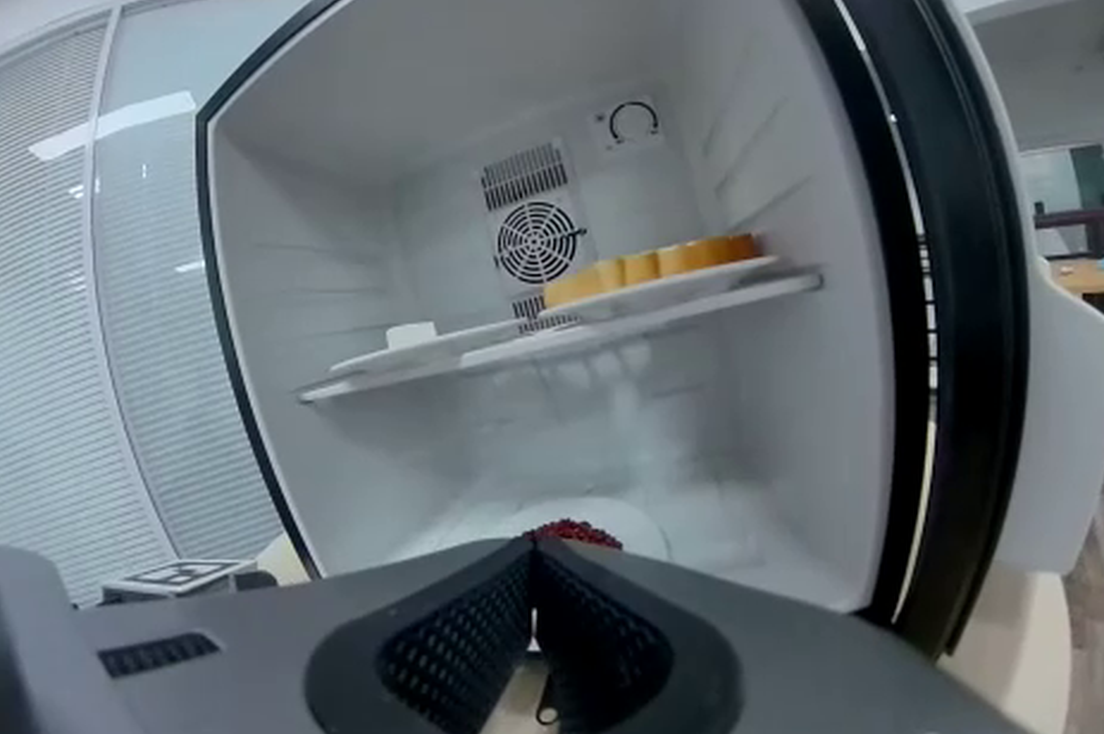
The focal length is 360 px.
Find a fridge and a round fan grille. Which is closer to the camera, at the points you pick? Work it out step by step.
Fridge: at (764, 427), depth ~ 27.4 cm
Round fan grille: at (535, 239), depth ~ 34.3 cm
Compare the depths: 27.4 < 34.3
Answer: fridge
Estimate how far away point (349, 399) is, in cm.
30.4
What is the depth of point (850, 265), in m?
0.125
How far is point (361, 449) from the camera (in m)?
0.306
